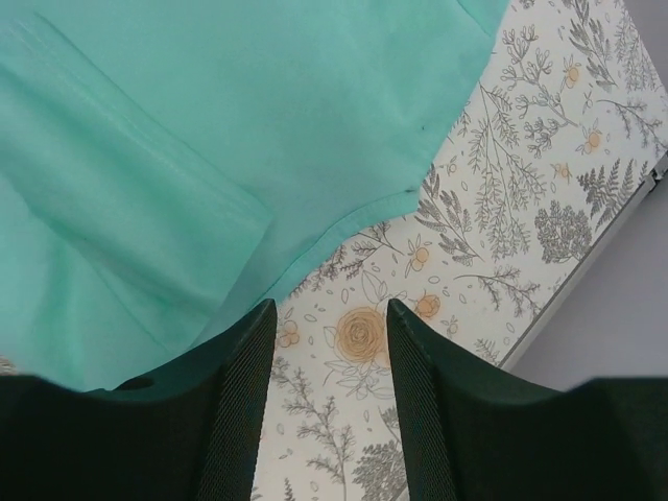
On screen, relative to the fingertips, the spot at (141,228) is higher.
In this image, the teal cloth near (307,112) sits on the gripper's left.
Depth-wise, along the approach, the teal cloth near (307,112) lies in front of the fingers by 15.0 cm.
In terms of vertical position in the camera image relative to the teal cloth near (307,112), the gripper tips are further down.
